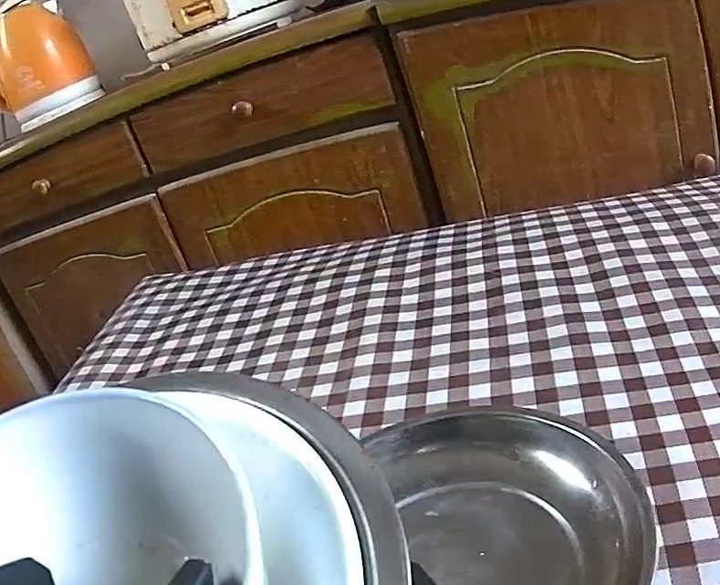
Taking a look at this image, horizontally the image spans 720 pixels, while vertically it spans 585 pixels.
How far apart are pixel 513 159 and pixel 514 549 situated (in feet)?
1.947

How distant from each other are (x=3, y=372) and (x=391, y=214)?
2.489ft

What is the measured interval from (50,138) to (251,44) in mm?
350

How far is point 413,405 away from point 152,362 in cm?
29.7

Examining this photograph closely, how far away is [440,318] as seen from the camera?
56.8 cm

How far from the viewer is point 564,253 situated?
0.605 meters

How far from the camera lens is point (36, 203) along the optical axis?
100.1cm

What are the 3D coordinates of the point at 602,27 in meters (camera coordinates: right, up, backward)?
(0.288, 0.321, -0.725)

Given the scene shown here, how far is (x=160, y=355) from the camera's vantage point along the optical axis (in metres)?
0.652

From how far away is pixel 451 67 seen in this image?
0.792 m

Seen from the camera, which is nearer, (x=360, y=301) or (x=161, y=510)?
(x=161, y=510)

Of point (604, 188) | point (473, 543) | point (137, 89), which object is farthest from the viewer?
point (137, 89)

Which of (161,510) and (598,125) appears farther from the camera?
(598,125)

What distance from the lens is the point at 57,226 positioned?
1.012 m

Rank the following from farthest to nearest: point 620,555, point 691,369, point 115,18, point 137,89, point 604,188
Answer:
point 115,18 > point 137,89 > point 604,188 > point 691,369 > point 620,555

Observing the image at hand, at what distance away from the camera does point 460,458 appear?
0.387 m

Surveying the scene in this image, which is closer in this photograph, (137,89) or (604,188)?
(604,188)

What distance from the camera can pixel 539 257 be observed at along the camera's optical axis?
607 mm

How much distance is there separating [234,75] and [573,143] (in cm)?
43.9

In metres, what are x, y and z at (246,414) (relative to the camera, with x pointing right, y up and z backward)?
(-0.024, -0.026, -0.143)

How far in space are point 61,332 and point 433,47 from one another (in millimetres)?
788

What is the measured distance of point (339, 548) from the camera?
114 mm

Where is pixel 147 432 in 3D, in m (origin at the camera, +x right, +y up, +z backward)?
(-0.048, -0.031, -0.146)
